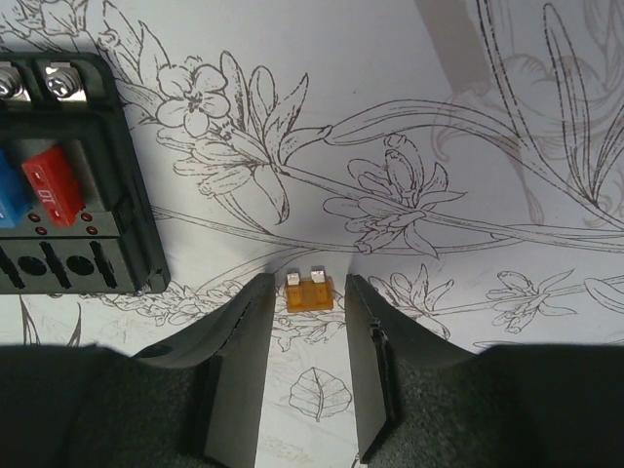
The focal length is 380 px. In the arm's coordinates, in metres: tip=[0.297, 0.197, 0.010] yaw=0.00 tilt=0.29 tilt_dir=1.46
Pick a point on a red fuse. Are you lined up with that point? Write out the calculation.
Red fuse: at (49, 173)
Spot straight below the gripper: (300, 280)
Offset right in the picture ≈ -0.059 m
Offset up in the picture ≈ 0.060 m
Picture right, in the arm's axes = (cos(yaw), sin(yaw)) = (cos(0.00), sin(0.00)) = (1.000, 0.000)
Picture up, in the arm's axes = (-sin(yaw), cos(yaw)) = (0.000, 1.000)
Move = offset right × picture right + offset up × picture up = -0.059 × (1.000, 0.000) + 0.060 × (0.000, 1.000) = (-0.059, 0.060) m
Goal = tip + move = (0.297, 0.197) + (-0.059, 0.060) = (0.238, 0.257) m
Distance to move = √((-0.059)² + 0.060²) = 0.084 m
Lined up (within 0.02 m)? 0.084 ≥ 0.02, so no
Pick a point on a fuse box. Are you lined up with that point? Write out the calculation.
Fuse box: at (79, 234)
Spot straight below the gripper: (300, 280)
Offset right in the picture ≈ -0.065 m
Offset up in the picture ≈ 0.035 m
Picture right, in the arm's axes = (cos(yaw), sin(yaw)) = (cos(0.00), sin(0.00)) = (1.000, 0.000)
Picture up, in the arm's axes = (-sin(yaw), cos(yaw)) = (0.000, 1.000)
Move = offset right × picture right + offset up × picture up = -0.065 × (1.000, 0.000) + 0.035 × (0.000, 1.000) = (-0.065, 0.035) m
Goal = tip + move = (0.297, 0.197) + (-0.065, 0.035) = (0.232, 0.232) m
Distance to move = √((-0.065)² + 0.035²) = 0.074 m
Lined up (within 0.02 m)? 0.074 ≥ 0.02, so no
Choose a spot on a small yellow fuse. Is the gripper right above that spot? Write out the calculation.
Small yellow fuse: at (306, 294)
Spot straight below the gripper: (300, 280)
Offset right in the picture ≈ 0.002 m
Offset up in the picture ≈ -0.007 m
Picture right, in the arm's axes = (cos(yaw), sin(yaw)) = (cos(0.00), sin(0.00)) = (1.000, 0.000)
Picture up, in the arm's axes = (-sin(yaw), cos(yaw)) = (0.000, 1.000)
Move = offset right × picture right + offset up × picture up = 0.002 × (1.000, 0.000) + (-0.007) × (0.000, 1.000) = (0.002, -0.007) m
Goal = tip + move = (0.297, 0.197) + (0.002, -0.007) = (0.299, 0.190) m
Distance to move = √(0.002² + (-0.007)²) = 0.007 m
Lined up (within 0.02 m)? 0.007 < 0.02, so yes
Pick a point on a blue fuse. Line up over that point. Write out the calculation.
Blue fuse: at (14, 202)
Spot straight below the gripper: (300, 280)
Offset right in the picture ≈ -0.073 m
Offset up in the picture ≈ 0.050 m
Picture right, in the arm's axes = (cos(yaw), sin(yaw)) = (cos(0.00), sin(0.00)) = (1.000, 0.000)
Picture up, in the arm's axes = (-sin(yaw), cos(yaw)) = (0.000, 1.000)
Move = offset right × picture right + offset up × picture up = -0.073 × (1.000, 0.000) + 0.050 × (0.000, 1.000) = (-0.073, 0.050) m
Goal = tip + move = (0.297, 0.197) + (-0.073, 0.050) = (0.224, 0.247) m
Distance to move = √((-0.073)² + 0.050²) = 0.088 m
Lined up before the move (within 0.02 m)? 0.088 ≥ 0.02, so no
